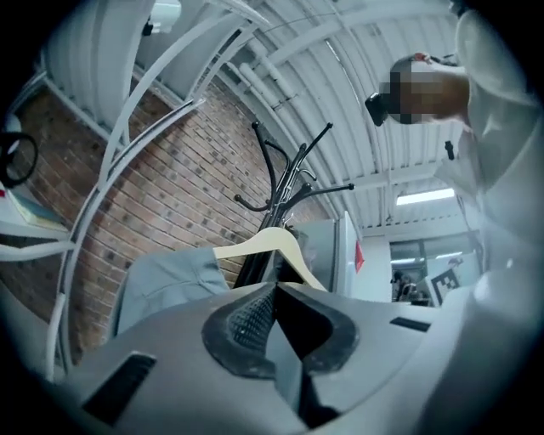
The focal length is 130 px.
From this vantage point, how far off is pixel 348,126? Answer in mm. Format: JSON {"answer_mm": 1192}
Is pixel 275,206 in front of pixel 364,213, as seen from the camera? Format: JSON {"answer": true}
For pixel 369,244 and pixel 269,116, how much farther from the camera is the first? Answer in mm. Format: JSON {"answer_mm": 1176}
